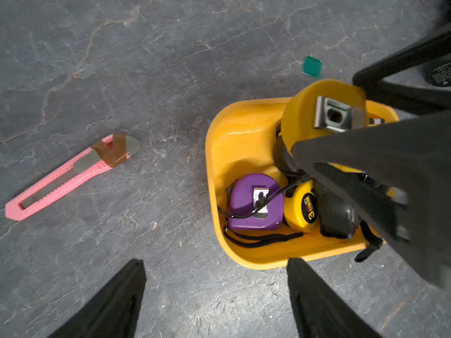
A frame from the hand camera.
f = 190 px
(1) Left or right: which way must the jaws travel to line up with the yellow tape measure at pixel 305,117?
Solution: Right.
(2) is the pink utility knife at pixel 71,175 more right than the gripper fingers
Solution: No.
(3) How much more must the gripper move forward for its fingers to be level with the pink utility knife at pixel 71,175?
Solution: 129 millimeters along the approach axis.
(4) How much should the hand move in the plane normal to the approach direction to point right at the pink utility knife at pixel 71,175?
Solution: Shift 163 millimeters to the left and 21 millimeters down.
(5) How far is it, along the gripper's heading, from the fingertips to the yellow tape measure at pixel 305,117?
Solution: 60 millimeters in the pointing direction.
